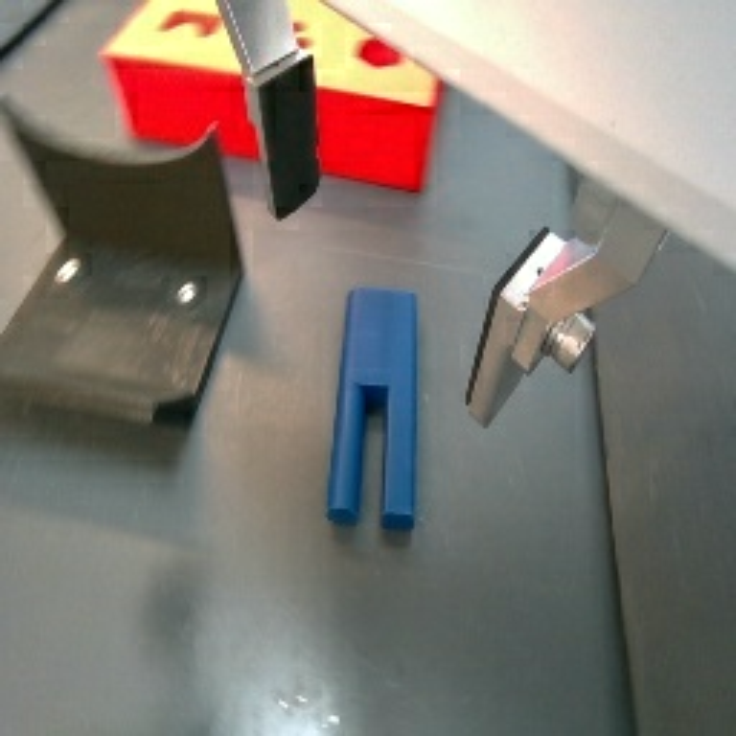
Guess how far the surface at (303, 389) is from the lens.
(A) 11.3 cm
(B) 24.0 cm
(B)
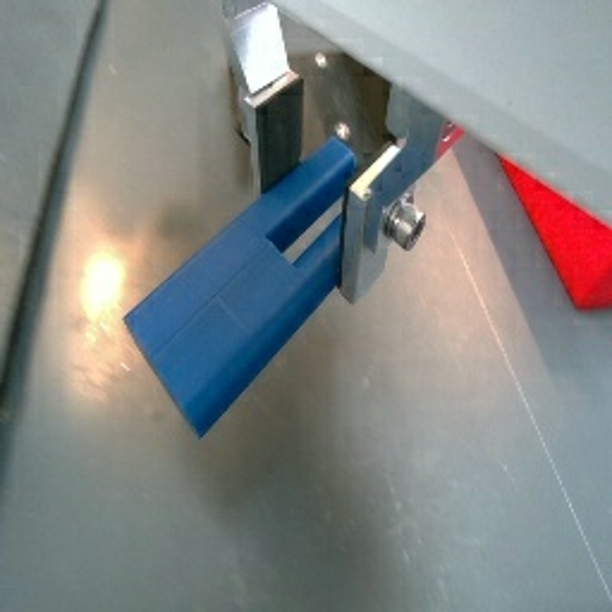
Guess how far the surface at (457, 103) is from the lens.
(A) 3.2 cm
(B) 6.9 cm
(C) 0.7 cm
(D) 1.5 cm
(B)
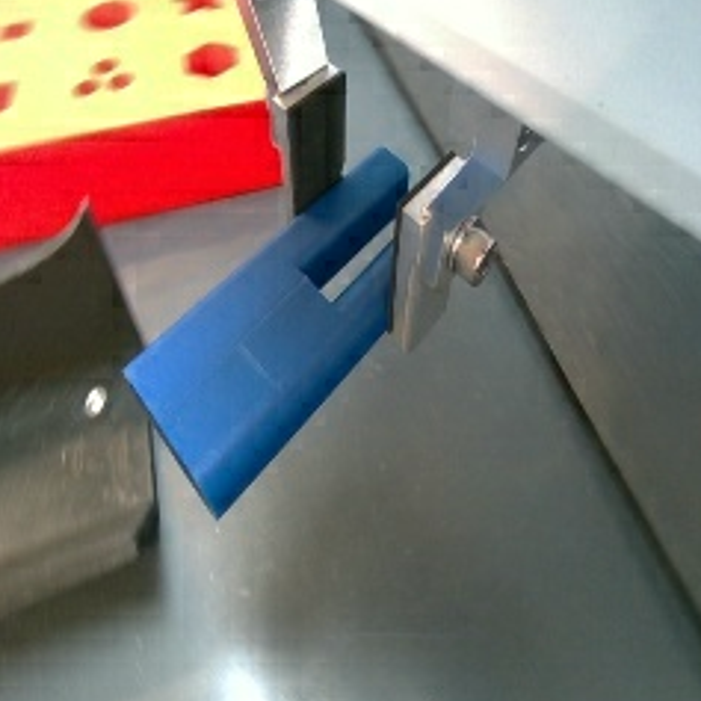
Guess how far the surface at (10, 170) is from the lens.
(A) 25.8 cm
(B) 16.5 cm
(A)
